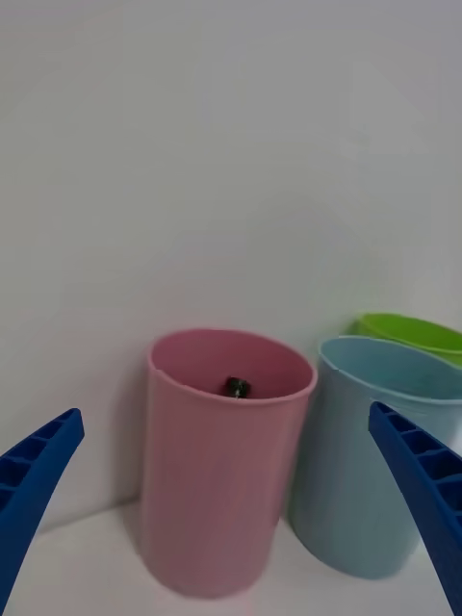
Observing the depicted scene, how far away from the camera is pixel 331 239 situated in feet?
1.70

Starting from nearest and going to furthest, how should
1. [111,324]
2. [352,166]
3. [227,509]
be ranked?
[227,509], [111,324], [352,166]

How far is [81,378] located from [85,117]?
0.24m

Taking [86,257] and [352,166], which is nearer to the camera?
[86,257]

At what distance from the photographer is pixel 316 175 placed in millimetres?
466

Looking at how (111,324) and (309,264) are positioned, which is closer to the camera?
(111,324)

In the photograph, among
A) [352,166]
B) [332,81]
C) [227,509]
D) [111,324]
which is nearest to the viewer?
[227,509]

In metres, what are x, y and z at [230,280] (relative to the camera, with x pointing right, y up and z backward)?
(0.001, 0.035, -0.446)

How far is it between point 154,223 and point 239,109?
0.483ft

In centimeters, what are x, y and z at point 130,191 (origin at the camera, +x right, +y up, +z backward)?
(-9.2, 11.1, -35.1)

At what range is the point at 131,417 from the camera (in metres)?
0.43

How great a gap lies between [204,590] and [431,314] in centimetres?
62.4

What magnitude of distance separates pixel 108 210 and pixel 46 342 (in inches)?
5.35

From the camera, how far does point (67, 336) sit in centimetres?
36.2

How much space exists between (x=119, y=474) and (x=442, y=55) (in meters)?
0.70

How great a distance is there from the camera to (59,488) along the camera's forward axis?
0.41 m

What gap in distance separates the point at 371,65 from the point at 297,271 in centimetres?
26.6

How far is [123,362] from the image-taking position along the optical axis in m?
0.40

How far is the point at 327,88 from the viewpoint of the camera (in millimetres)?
437

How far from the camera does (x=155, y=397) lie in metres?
0.33

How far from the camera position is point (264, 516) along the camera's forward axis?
0.36m

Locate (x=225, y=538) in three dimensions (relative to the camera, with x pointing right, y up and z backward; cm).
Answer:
(-0.4, -21.0, -34.5)

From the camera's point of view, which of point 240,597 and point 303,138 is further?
point 303,138
